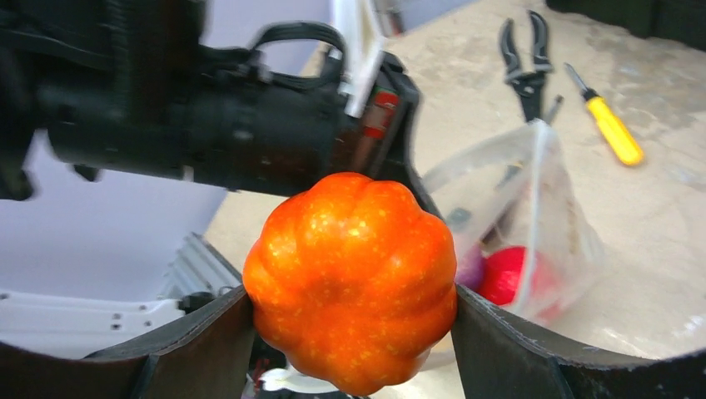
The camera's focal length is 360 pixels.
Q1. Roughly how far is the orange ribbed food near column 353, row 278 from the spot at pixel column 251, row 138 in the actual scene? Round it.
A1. 8cm.

